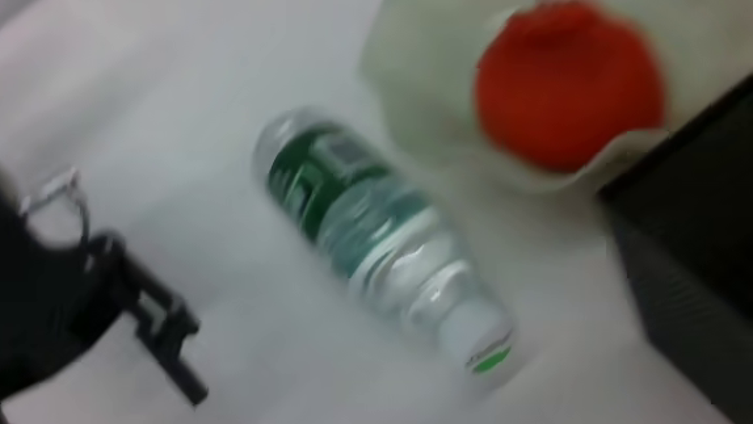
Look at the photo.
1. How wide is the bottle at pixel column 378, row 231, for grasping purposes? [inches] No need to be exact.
2 inches
